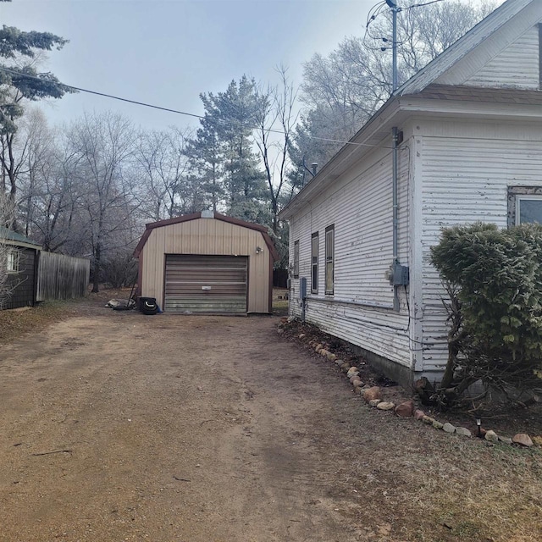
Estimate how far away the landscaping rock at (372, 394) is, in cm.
535.9
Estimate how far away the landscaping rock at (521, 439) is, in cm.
399.3
